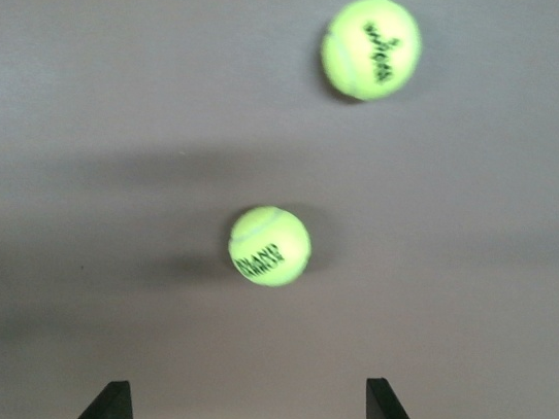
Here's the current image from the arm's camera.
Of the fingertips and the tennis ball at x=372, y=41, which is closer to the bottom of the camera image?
the fingertips
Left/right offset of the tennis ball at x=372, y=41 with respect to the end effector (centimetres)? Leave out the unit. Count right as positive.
7.7
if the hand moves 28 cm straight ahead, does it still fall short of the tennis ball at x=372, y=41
no
